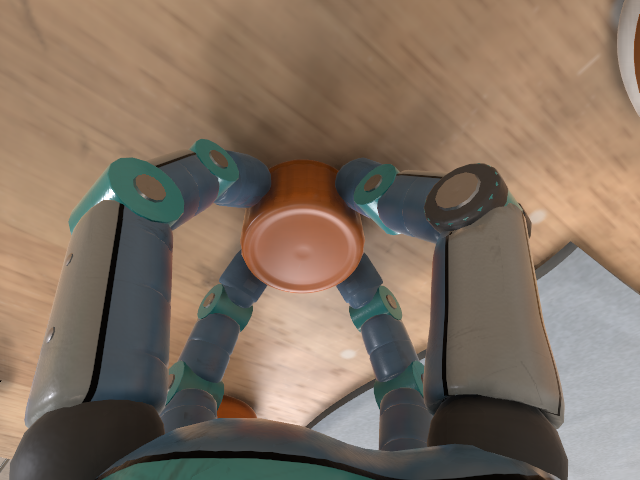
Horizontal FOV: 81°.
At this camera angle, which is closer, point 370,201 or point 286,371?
point 370,201

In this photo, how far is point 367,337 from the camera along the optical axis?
0.12 meters

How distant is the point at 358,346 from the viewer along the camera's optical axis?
0.19 m

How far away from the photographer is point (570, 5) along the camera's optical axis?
0.320 ft

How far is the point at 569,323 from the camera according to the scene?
174 millimetres

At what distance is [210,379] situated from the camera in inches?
4.40

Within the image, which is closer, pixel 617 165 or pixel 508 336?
pixel 508 336

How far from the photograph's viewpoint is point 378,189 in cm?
9.2

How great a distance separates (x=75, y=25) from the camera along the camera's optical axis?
96 mm

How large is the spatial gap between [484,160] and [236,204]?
8.3 cm

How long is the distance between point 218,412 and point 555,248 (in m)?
0.18

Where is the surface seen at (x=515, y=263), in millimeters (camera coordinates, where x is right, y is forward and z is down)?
(30, 57, 4)

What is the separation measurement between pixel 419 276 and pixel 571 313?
0.08 m

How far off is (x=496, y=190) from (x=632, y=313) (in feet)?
0.52

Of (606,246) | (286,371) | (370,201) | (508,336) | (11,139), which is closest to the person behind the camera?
(508,336)

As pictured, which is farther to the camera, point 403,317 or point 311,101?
point 403,317

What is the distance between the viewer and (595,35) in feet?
0.34

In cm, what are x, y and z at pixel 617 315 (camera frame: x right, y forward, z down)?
(13.6, 17.0, 3.5)

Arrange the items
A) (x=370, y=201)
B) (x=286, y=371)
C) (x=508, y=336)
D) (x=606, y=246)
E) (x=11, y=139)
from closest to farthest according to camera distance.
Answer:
(x=508, y=336) → (x=370, y=201) → (x=11, y=139) → (x=606, y=246) → (x=286, y=371)

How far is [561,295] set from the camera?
0.527 feet

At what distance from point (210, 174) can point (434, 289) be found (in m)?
0.06

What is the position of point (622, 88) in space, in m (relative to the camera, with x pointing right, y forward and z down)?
(0.091, 0.111, -0.045)

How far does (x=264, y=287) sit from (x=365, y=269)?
3.6 centimetres
